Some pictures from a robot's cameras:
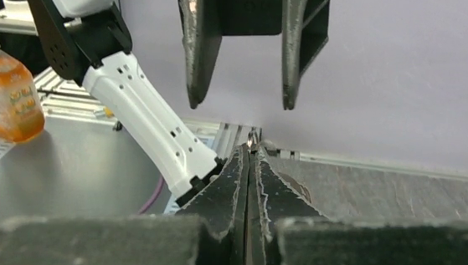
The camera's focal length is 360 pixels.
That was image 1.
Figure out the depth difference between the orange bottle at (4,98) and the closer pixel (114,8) Around 18.8 centimeters.
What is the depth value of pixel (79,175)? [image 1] Around 66.1 centimeters.
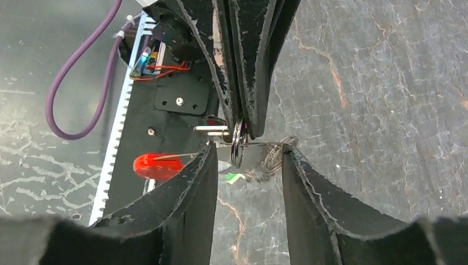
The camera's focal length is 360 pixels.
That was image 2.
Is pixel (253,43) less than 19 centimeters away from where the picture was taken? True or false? True.
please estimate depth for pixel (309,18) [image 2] Around 50.8 centimeters.
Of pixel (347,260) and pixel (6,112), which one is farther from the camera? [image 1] Pixel (6,112).
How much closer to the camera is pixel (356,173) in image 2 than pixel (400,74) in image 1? 21.3 centimeters.
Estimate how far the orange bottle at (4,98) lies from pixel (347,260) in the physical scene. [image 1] Around 75.4 centimeters.
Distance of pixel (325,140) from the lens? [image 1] Around 77.9 centimeters.
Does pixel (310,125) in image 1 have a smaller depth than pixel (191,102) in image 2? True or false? False.
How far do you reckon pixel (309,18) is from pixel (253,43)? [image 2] Around 42.0 centimeters.
